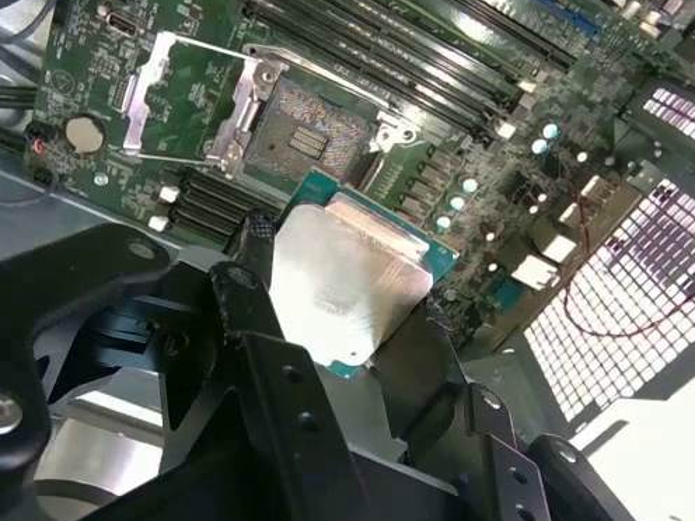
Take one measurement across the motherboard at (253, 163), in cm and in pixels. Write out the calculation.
Physical span ≈ 33.7 cm
Edge pixels: (27, 163), (622, 163)
Apparent span = 622 - 27 = 595 px
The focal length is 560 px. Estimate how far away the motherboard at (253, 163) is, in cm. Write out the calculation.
Depth = focal length × physical span / apparent span = 560 × 33.7 / 595 = 31.7 cm
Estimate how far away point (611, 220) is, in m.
0.299
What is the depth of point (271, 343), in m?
0.090
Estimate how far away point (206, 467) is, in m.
0.073
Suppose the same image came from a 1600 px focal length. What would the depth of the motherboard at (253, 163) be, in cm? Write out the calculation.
Depth = focal length × physical span / apparent span = 1600 × 33.7 / 595 = 90.6 cm
